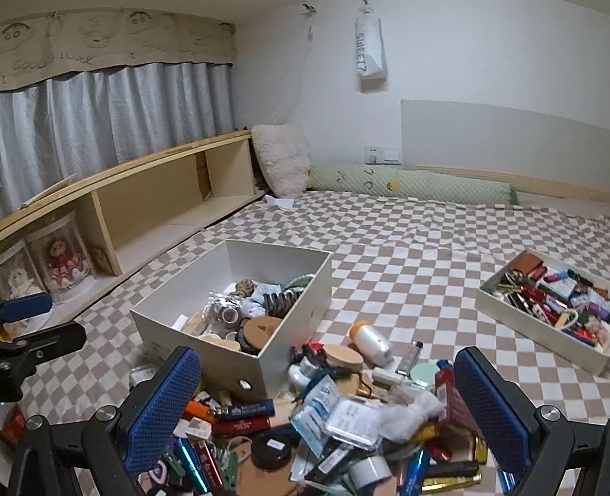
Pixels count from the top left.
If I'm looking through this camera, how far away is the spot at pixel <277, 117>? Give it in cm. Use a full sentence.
The distance between the lens and the spot at pixel <277, 117> is 142.8 cm.
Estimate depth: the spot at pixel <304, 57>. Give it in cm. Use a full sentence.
The camera sees the spot at pixel <304, 57> at a depth of 122.9 cm.
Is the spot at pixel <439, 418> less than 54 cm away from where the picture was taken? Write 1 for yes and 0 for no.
1
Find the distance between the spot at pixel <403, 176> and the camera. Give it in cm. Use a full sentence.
The spot at pixel <403, 176> has a depth from the camera of 119.2 cm.
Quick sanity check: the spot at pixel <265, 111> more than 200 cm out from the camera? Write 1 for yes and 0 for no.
0
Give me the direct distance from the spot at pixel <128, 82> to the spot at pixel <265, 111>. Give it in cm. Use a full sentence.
The Euclidean distance from the spot at pixel <128, 82> to the spot at pixel <265, 111> measures 73.4 cm.
